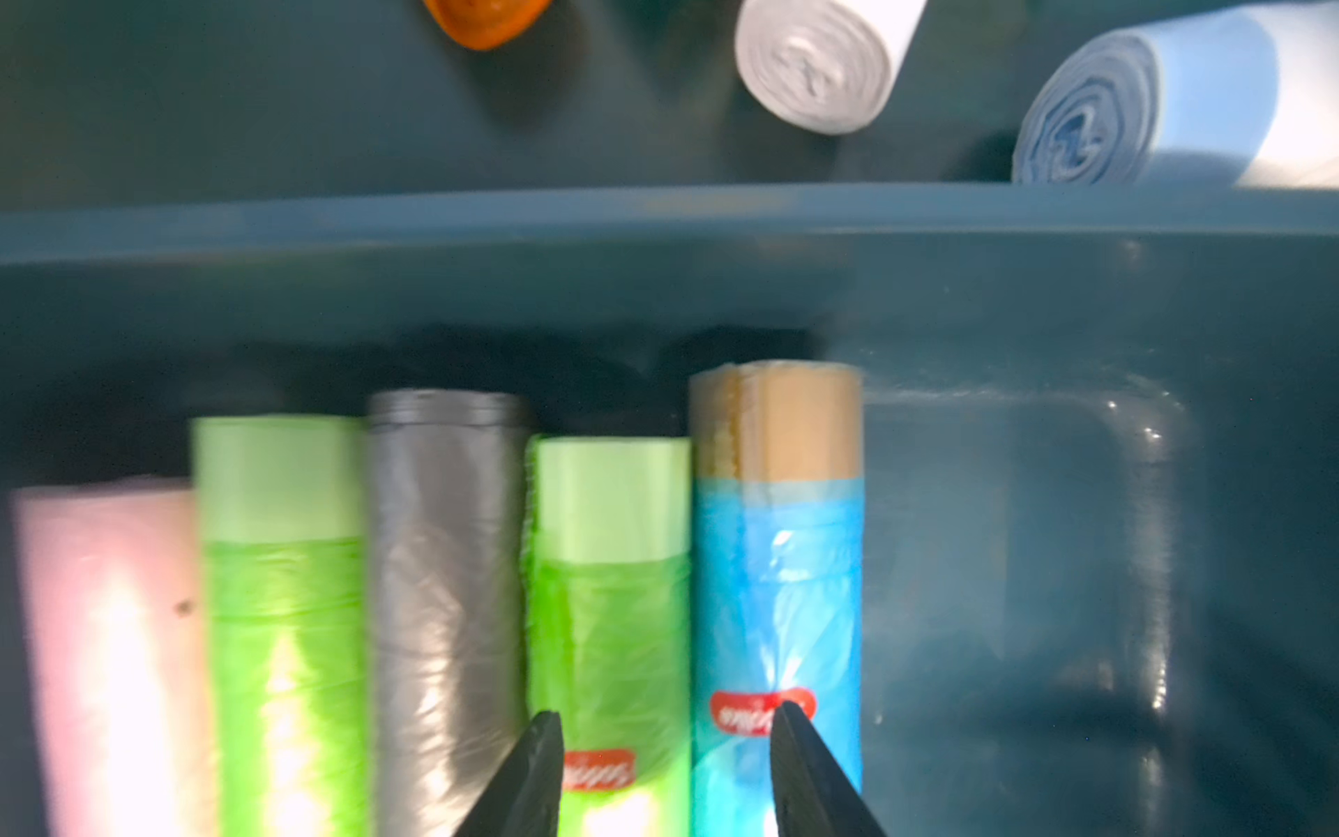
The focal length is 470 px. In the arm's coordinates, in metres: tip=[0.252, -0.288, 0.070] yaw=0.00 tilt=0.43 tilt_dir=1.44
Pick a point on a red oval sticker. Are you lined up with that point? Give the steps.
Red oval sticker: at (741, 713)
Spot straight below the gripper: (658, 679)
Offset right in the picture ≈ 0.019 m
Offset up in the picture ≈ -0.007 m
Picture right, in the arm's axes = (cos(yaw), sin(yaw)) = (cos(0.00), sin(0.00)) = (1.000, 0.000)
Picture up, in the arm's axes = (-sin(yaw), cos(yaw)) = (0.000, 1.000)
Move = offset right × picture right + offset up × picture up = 0.019 × (1.000, 0.000) + (-0.007) × (0.000, 1.000) = (0.019, -0.007) m
Target = tip + move = (0.252, -0.288) + (0.019, -0.007) = (0.271, -0.295) m
Length of the move = √(0.019² + (-0.007)²) = 0.02025 m
Lined up (within 0.02 m)? 0.02025 ≥ 0.02, so no
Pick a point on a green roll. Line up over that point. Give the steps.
Green roll: at (276, 466)
Spot straight below the gripper: (658, 679)
Offset right in the picture ≈ -0.088 m
Offset up in the picture ≈ 0.046 m
Picture right, in the arm's axes = (cos(yaw), sin(yaw)) = (cos(0.00), sin(0.00)) = (1.000, 0.000)
Picture up, in the arm's axes = (-sin(yaw), cos(yaw)) = (0.000, 1.000)
Move = offset right × picture right + offset up × picture up = -0.088 × (1.000, 0.000) + 0.046 × (0.000, 1.000) = (-0.088, 0.046) m
Target = tip + move = (0.252, -0.288) + (-0.088, 0.046) = (0.164, -0.242) m
Length of the move = √((-0.088)² + 0.046²) = 0.099 m
Lined up before the move (within 0.02 m)? 0.099 ≥ 0.02, so no
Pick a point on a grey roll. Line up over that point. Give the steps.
Grey roll: at (448, 440)
Spot straight below the gripper: (658, 679)
Offset right in the picture ≈ -0.046 m
Offset up in the picture ≈ 0.051 m
Picture right, in the arm's axes = (cos(yaw), sin(yaw)) = (cos(0.00), sin(0.00)) = (1.000, 0.000)
Picture up, in the arm's axes = (-sin(yaw), cos(yaw)) = (0.000, 1.000)
Move = offset right × picture right + offset up × picture up = -0.046 × (1.000, 0.000) + 0.051 × (0.000, 1.000) = (-0.046, 0.051) m
Target = tip + move = (0.252, -0.288) + (-0.046, 0.051) = (0.206, -0.237) m
Length of the move = √((-0.046)² + 0.051²) = 0.069 m
Lined up before the move (within 0.02 m)? 0.069 ≥ 0.02, so no
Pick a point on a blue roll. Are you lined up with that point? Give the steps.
Blue roll: at (778, 536)
Spot straight below the gripper: (658, 679)
Offset right in the picture ≈ 0.027 m
Offset up in the picture ≈ 0.031 m
Picture right, in the arm's axes = (cos(yaw), sin(yaw)) = (cos(0.00), sin(0.00)) = (1.000, 0.000)
Picture up, in the arm's axes = (-sin(yaw), cos(yaw)) = (0.000, 1.000)
Move = offset right × picture right + offset up × picture up = 0.027 × (1.000, 0.000) + 0.031 × (0.000, 1.000) = (0.027, 0.031) m
Target = tip + move = (0.252, -0.288) + (0.027, 0.031) = (0.279, -0.257) m
Length of the move = √(0.027² + 0.031²) = 0.041 m
Lined up (within 0.02 m)? 0.041 ≥ 0.02, so no
